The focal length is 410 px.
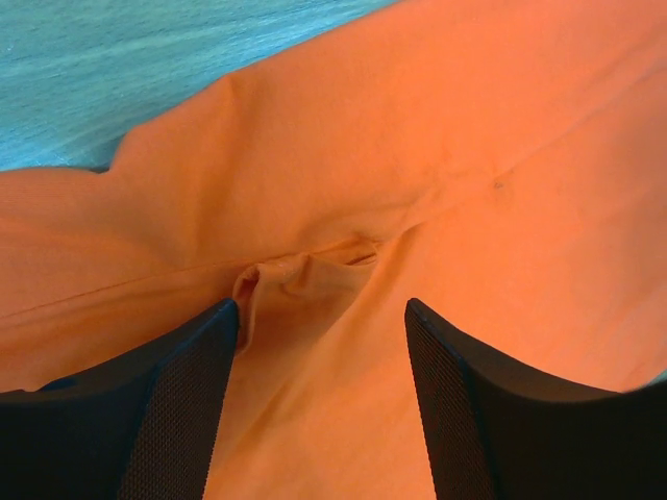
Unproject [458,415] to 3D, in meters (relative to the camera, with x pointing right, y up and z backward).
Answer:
(0.026, -0.034, -0.086)

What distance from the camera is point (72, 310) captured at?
14.3cm

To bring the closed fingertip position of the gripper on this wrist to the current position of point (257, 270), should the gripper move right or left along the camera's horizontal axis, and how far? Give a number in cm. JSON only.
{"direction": "left", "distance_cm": 2.6}

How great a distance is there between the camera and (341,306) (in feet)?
0.62

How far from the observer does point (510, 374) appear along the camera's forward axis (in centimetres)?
7.8

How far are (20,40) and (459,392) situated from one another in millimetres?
163

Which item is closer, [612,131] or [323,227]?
[323,227]

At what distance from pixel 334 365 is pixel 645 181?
0.27 metres

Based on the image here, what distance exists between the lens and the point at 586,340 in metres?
0.30

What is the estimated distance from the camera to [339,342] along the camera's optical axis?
0.20 m

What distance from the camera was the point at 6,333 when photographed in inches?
5.36

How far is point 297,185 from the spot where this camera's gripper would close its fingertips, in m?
0.05

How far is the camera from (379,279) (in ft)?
0.66

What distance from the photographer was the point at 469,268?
0.23 metres

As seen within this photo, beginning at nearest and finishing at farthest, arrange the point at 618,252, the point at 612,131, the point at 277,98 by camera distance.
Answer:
the point at 277,98
the point at 612,131
the point at 618,252

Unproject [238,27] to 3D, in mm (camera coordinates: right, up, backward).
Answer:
(-37, 86, -153)

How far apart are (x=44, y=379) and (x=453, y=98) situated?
8.30 inches

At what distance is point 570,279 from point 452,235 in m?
0.12

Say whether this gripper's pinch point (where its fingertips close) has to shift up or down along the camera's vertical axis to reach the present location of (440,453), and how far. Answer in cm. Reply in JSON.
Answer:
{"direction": "down", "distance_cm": 3.1}

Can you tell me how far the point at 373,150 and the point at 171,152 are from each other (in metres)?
0.09

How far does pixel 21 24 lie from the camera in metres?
0.13

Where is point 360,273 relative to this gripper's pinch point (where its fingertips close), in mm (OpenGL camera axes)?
(17, 10, -39)

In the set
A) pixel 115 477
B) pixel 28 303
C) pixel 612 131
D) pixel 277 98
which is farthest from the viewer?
pixel 612 131

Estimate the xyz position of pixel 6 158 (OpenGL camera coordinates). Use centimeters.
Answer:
(-10.7, 3.1, -13.1)

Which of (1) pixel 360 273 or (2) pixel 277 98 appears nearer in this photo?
(2) pixel 277 98

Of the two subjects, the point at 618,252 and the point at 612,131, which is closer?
the point at 612,131
